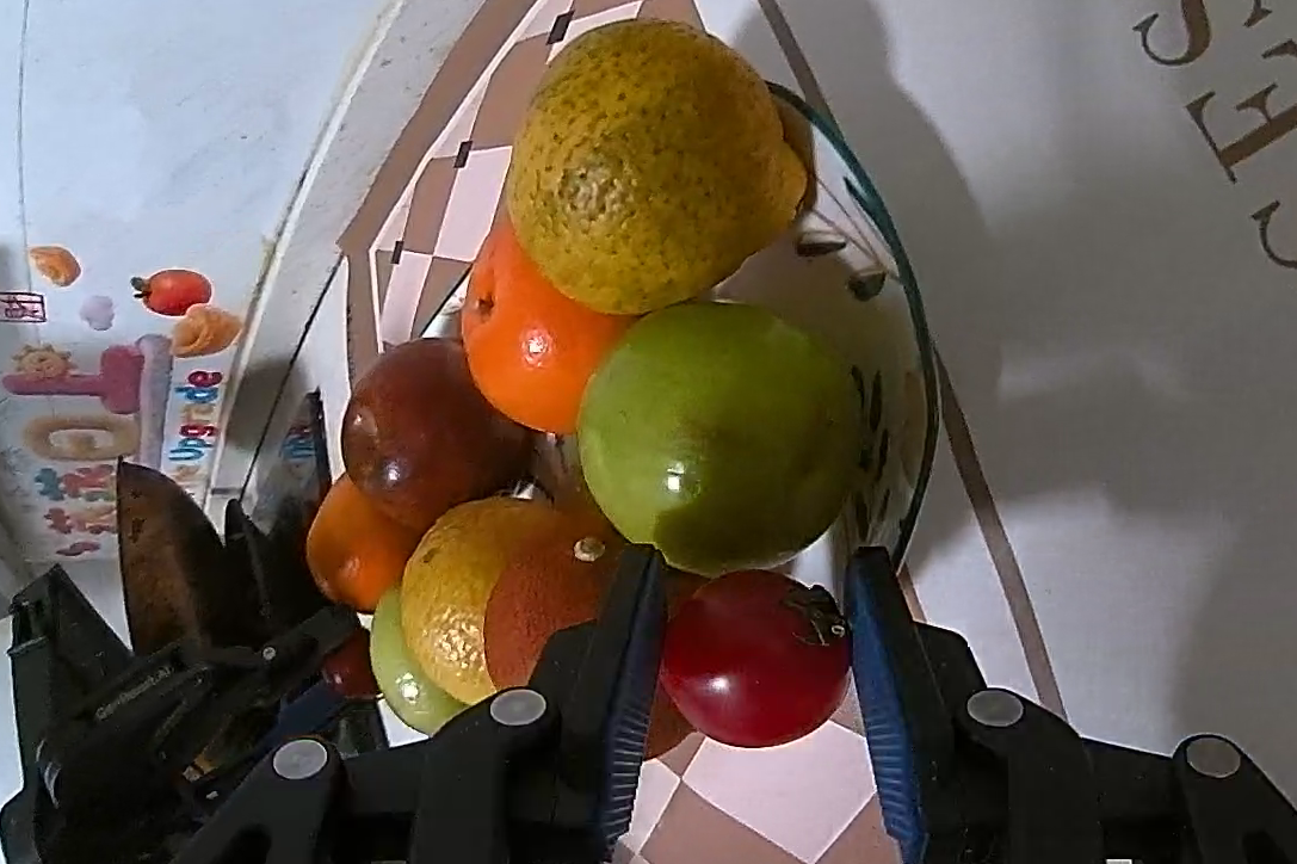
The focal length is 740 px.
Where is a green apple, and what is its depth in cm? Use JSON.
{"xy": [723, 434], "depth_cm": 12.1}
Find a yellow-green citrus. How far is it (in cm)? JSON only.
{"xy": [652, 166], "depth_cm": 11.8}
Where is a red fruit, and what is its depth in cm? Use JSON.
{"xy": [755, 661], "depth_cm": 11.0}
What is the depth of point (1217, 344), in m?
0.11
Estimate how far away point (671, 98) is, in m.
0.12
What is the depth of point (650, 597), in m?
0.10
